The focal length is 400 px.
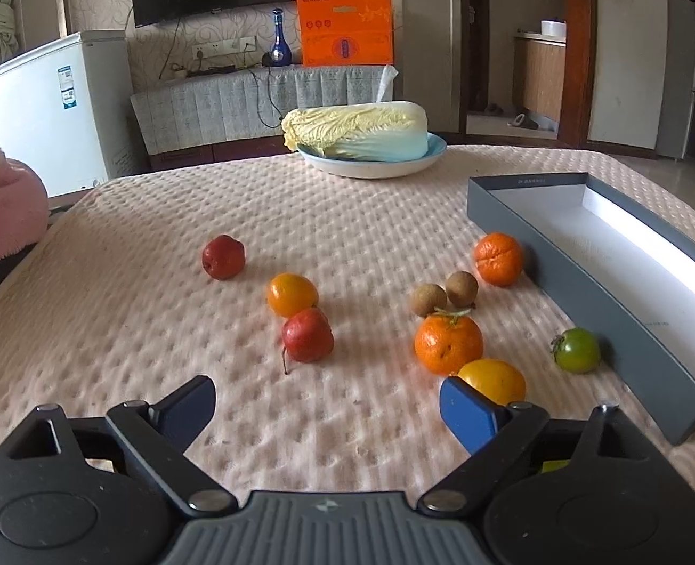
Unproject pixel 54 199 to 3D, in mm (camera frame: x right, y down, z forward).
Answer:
(-500, -146, 538)

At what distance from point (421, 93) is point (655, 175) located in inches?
71.48

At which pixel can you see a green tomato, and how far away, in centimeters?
(575,349), 21.1 centimeters

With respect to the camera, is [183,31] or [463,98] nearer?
[183,31]

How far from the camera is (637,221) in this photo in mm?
339

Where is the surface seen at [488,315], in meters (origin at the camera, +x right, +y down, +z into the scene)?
(0.100, 0.023, 0.271)

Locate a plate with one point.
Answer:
(374, 168)

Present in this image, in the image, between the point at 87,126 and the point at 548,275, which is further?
the point at 87,126

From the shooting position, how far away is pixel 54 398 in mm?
202

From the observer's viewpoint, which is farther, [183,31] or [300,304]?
[183,31]

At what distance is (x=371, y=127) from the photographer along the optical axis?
1.594 feet

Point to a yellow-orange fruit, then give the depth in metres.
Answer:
(492, 380), 0.188 metres

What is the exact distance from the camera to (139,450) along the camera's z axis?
7.1 centimetres

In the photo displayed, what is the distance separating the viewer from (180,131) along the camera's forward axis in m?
1.68

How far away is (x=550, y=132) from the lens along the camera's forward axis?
275.0 cm

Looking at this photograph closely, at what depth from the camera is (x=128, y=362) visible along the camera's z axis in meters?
0.24

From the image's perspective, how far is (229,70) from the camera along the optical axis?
1.81m

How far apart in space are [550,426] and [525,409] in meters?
0.01

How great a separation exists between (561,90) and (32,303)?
132.46 inches

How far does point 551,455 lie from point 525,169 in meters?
0.54
